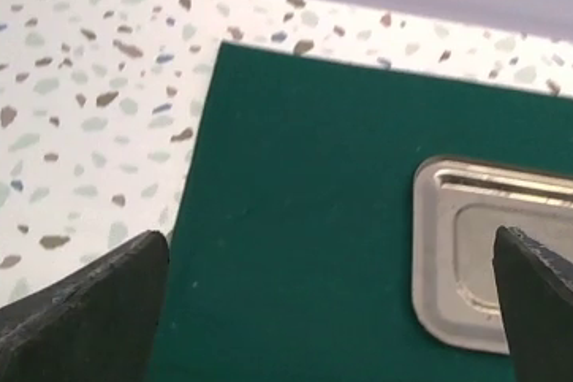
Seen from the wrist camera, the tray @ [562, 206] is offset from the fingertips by 7.0 inches right.
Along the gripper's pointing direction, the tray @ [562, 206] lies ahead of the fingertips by 8.9 inches.
